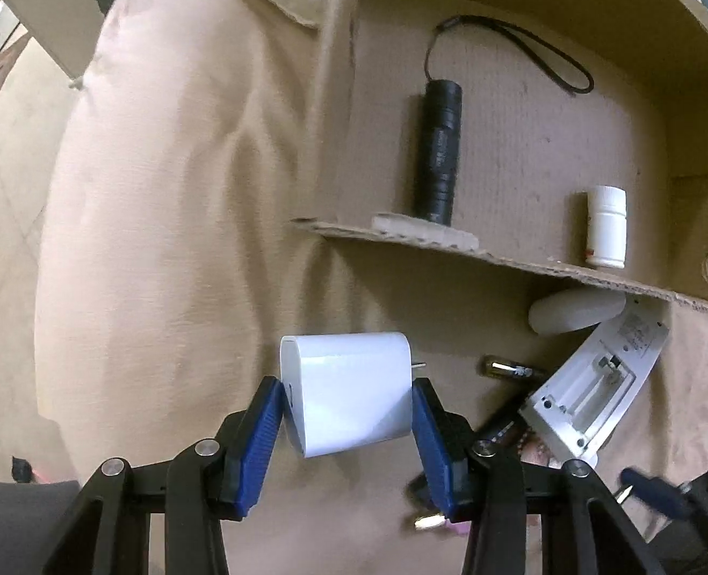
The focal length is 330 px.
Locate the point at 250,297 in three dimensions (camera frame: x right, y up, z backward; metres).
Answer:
(-0.046, -0.004, -0.142)

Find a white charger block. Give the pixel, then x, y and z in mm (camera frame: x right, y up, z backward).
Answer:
(347,394), at (-2, -33, -99)

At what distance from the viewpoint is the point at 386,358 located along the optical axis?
0.348 feet

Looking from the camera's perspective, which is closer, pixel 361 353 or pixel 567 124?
pixel 361 353

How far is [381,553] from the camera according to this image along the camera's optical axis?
12.7 cm

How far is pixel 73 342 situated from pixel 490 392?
0.220 meters

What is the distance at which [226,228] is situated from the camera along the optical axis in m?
0.146

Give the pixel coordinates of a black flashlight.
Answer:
(440, 153)

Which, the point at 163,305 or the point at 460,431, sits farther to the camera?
the point at 163,305

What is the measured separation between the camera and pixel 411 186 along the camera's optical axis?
6.09 inches

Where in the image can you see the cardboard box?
[510, 260]

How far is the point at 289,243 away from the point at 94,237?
11.4 centimetres

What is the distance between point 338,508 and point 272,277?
11.3cm

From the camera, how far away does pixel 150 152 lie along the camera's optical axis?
149 mm

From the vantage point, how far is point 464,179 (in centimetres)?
15.8

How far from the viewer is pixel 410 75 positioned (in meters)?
0.155

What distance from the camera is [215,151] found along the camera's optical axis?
15.1 centimetres

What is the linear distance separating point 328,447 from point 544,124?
204 mm

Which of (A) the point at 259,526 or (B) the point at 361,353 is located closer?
(B) the point at 361,353

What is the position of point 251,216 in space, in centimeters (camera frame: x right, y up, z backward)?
(-4.8, 3.3, -14.8)
